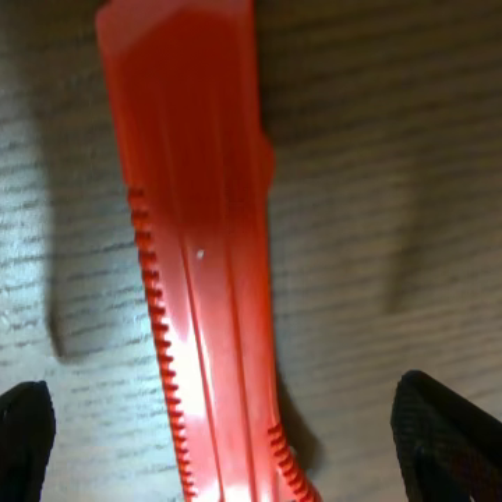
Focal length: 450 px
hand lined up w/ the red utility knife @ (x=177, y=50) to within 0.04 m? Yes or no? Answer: no
